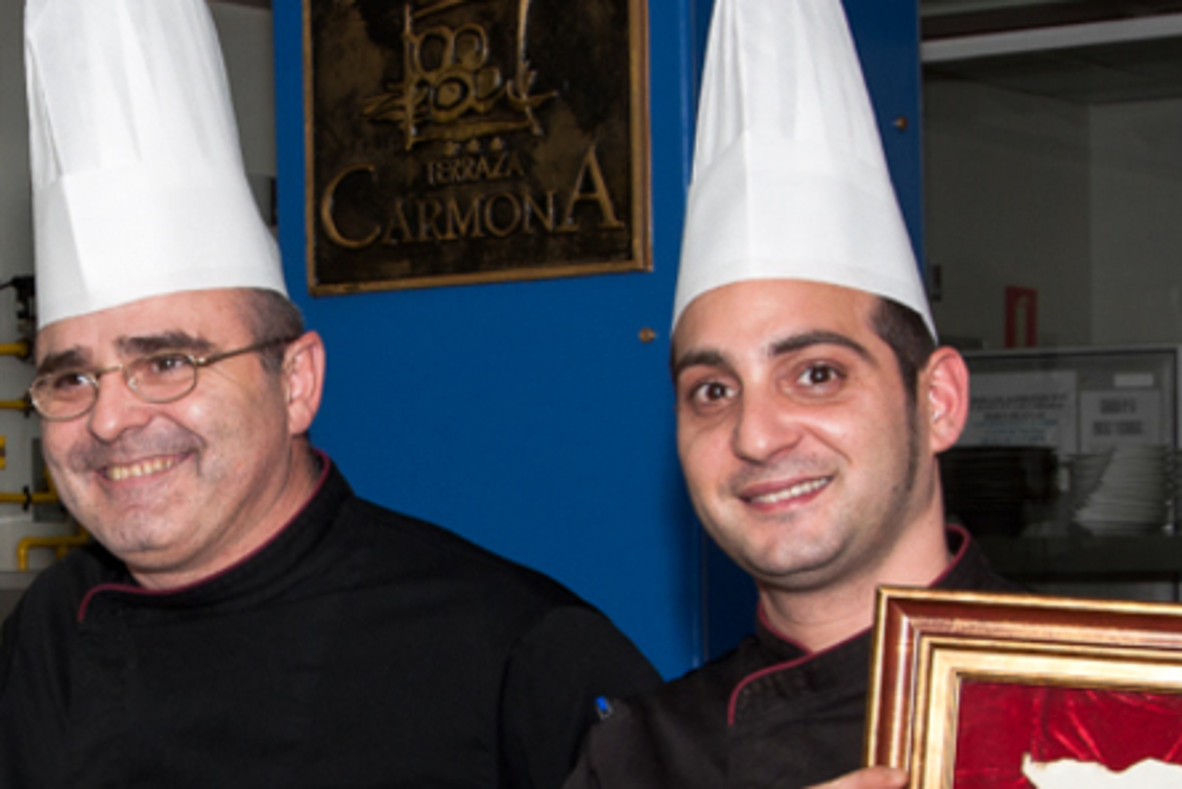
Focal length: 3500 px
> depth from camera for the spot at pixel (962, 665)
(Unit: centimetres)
179.8 centimetres from the camera.
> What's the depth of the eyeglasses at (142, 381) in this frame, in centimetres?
221.5 centimetres from the camera.
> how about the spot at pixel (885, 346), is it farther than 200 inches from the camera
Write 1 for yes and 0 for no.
0
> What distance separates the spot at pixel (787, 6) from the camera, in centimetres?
It's about 206.8 centimetres away.
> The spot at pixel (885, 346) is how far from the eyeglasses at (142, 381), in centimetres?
~48.6 centimetres
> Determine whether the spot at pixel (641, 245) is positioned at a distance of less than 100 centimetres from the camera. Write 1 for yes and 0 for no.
0
